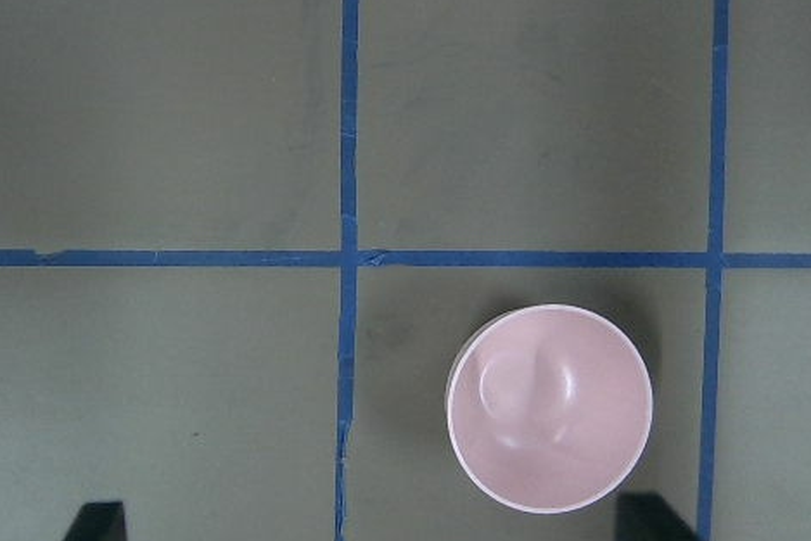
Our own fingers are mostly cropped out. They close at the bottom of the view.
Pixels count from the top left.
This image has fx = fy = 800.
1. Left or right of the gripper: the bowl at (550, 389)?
right
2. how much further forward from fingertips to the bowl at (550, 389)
13.3 in
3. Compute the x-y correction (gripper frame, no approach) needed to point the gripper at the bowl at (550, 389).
right 5.4 in, down 3.1 in
